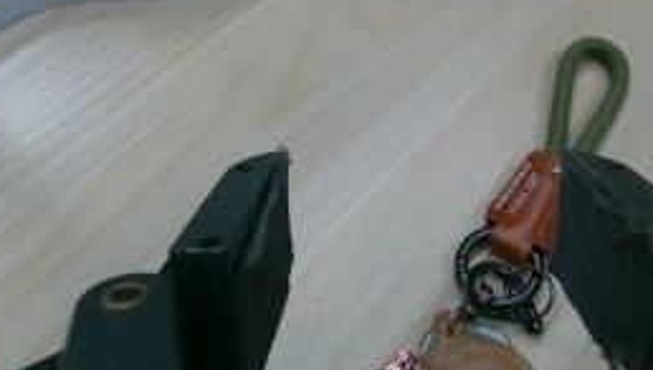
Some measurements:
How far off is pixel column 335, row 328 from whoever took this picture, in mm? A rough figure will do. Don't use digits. One hundred sixty-eight millimetres.
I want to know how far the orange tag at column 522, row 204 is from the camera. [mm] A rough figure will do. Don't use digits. One hundred seventy-two millimetres.
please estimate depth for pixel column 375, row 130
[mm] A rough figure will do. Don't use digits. Two hundred three millimetres.
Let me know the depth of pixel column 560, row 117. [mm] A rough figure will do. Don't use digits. One hundred ninety-two millimetres.
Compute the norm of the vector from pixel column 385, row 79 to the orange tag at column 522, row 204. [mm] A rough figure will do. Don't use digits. Seventy-six millimetres.
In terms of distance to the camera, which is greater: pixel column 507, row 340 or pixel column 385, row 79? Pixel column 385, row 79.
